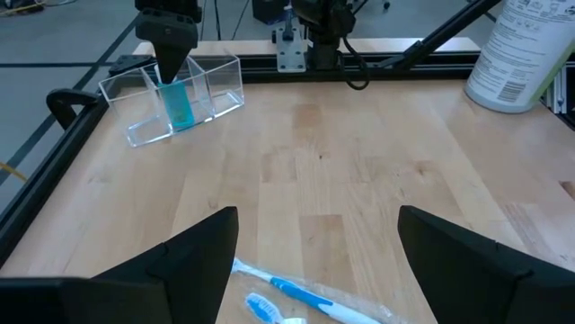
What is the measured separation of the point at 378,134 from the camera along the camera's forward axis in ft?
1.38

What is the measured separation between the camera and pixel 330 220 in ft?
1.06

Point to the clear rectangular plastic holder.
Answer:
[171,99]

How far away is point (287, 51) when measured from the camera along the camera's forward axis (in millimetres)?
550

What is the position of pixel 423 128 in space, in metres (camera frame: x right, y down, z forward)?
(0.200, -0.055, 0.433)

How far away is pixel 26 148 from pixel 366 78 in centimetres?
191.6

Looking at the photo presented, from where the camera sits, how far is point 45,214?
326mm

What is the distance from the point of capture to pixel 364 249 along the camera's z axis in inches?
11.78

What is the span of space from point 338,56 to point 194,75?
0.827 feet

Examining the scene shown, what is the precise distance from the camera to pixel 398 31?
2.70m

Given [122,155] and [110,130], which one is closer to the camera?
[122,155]

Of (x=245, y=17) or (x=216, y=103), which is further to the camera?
(x=245, y=17)

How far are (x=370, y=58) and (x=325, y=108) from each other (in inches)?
6.55

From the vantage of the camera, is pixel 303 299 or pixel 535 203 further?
pixel 535 203

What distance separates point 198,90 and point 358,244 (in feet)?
0.99

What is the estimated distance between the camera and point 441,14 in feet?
9.77

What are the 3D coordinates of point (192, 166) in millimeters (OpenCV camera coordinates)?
(-127, 2, 379)

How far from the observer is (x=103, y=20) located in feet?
9.36
